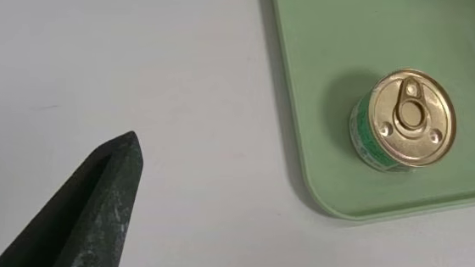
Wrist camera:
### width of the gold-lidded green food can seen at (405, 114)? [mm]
I'd say 71 millimetres.

